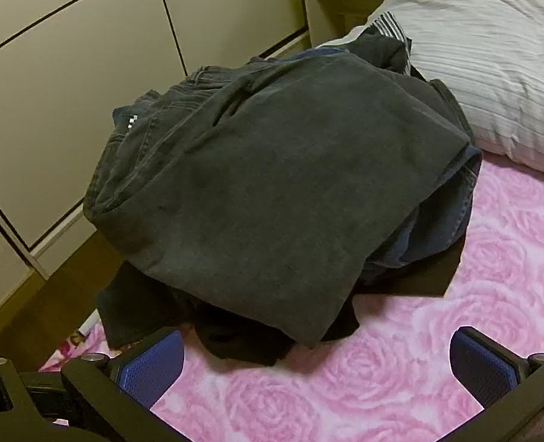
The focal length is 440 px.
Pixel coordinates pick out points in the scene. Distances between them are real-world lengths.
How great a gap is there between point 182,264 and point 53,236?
1.179 m

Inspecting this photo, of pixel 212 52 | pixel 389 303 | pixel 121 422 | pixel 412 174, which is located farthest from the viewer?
pixel 212 52

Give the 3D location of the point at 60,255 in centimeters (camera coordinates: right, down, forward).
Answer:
(-75.6, 11.8, 144.2)

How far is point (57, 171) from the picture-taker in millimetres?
1362

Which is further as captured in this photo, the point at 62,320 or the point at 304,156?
the point at 62,320

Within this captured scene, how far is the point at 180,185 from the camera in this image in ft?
1.412

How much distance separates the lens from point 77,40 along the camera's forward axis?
48.79 inches

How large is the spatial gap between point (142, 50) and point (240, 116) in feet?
3.858

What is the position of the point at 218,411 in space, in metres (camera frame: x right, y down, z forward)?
(-0.065, 0.219, 0.474)

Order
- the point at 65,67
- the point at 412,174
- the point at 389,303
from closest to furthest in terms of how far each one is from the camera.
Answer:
the point at 412,174 → the point at 389,303 → the point at 65,67

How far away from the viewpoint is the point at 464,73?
681 mm

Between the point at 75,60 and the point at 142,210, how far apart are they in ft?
3.620

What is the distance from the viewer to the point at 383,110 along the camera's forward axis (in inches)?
16.81

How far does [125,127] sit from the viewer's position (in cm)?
50.1

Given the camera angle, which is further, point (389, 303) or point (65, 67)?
point (65, 67)

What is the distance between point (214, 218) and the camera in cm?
43.2

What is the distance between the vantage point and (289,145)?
16.96 inches

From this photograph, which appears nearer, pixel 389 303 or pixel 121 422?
pixel 121 422

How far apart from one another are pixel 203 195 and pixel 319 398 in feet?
0.842

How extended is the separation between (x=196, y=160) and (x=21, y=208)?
1160 mm

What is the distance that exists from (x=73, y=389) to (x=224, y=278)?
0.344m

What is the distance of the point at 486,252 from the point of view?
550mm

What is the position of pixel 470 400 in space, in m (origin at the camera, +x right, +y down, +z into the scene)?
(0.215, 0.200, 0.423)
